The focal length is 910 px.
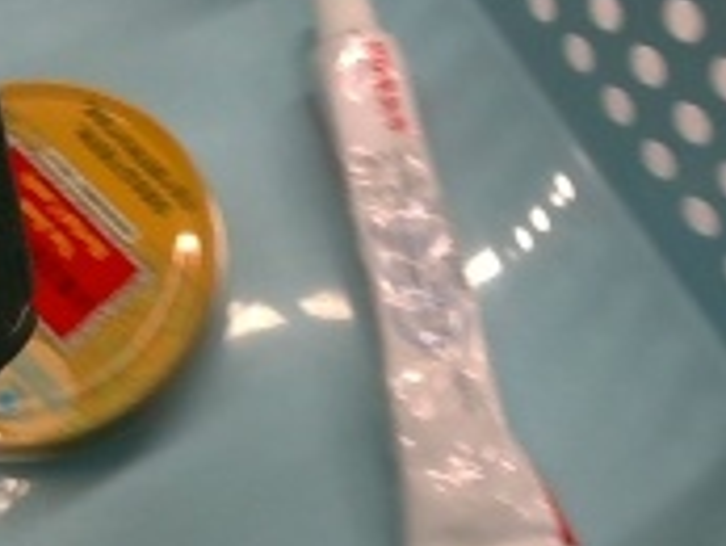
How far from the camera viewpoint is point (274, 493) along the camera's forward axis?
18.2 centimetres

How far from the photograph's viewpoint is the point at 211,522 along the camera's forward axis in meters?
0.179

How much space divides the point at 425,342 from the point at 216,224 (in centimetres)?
4.6

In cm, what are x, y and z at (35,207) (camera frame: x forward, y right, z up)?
(17.0, -6.0, 1.2)

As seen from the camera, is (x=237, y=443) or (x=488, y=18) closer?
(x=237, y=443)

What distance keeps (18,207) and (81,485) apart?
0.351ft

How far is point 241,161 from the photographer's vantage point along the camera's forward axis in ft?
0.664

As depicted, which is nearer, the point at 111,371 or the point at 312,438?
the point at 111,371

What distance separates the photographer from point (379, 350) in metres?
0.193

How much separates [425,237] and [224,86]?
2.48 inches

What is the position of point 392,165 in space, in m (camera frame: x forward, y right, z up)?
(0.185, 0.006, 0.022)

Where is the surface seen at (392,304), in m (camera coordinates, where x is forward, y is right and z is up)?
(0.177, 0.006, -0.006)

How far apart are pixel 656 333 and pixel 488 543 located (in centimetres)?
6.3

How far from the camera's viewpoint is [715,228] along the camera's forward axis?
0.183 metres

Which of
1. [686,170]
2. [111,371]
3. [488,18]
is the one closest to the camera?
[111,371]

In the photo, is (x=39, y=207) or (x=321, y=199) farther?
(x=321, y=199)

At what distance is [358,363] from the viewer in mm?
191

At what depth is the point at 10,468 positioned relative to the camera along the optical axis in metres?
0.179

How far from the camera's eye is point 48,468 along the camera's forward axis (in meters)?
0.179

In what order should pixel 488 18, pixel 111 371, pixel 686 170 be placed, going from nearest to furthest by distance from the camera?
pixel 111 371 → pixel 686 170 → pixel 488 18

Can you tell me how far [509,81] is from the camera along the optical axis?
0.710 ft

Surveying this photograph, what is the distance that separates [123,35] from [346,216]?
6.7 centimetres
